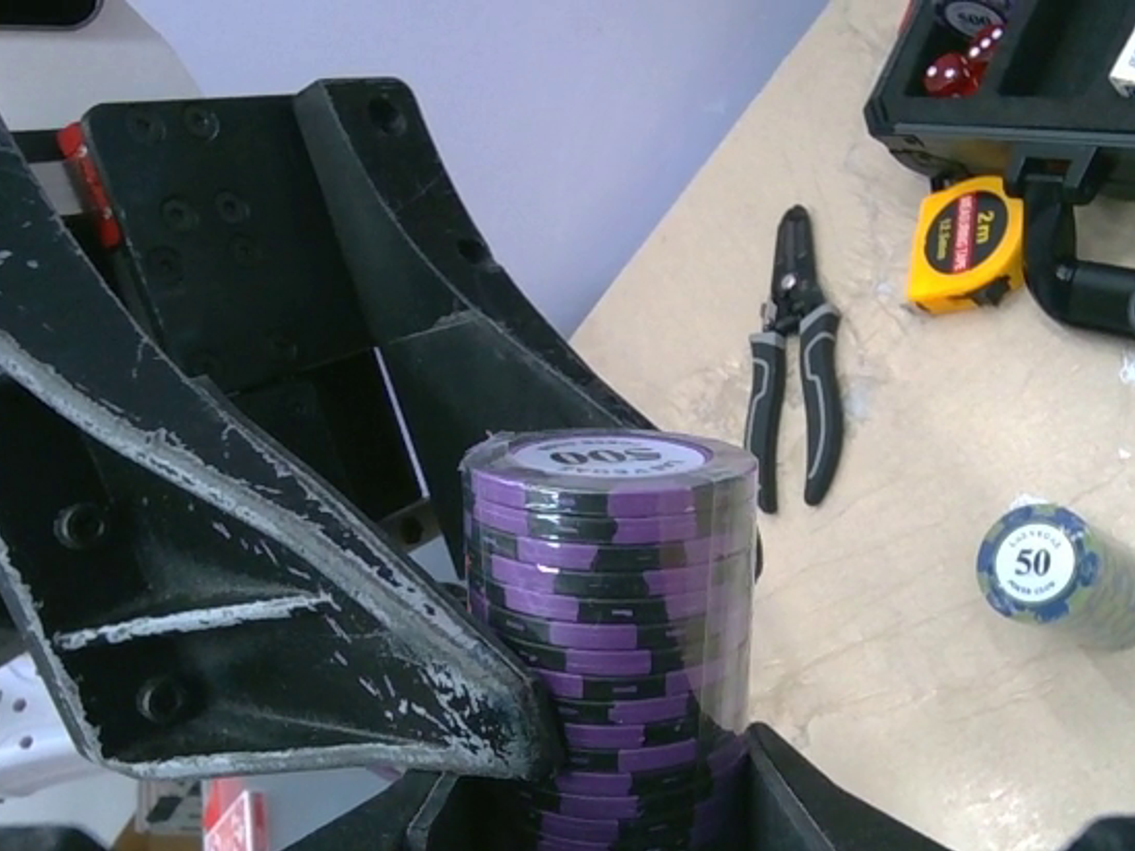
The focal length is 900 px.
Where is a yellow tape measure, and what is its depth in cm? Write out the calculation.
Location: (964, 273)
Opposite edges: (964, 182), (964, 308)
Span in pixels = 308 − 182 = 126 px
Real span ≈ 5.8 cm
Distance = focal length × real span / span in pixels = 900 × 5.8 / 126 = 41.4 cm
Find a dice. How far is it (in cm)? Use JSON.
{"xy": [952, 81], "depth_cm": 39.2}
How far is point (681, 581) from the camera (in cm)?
10.7
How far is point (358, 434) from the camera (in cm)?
18.3
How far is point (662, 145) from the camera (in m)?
0.59
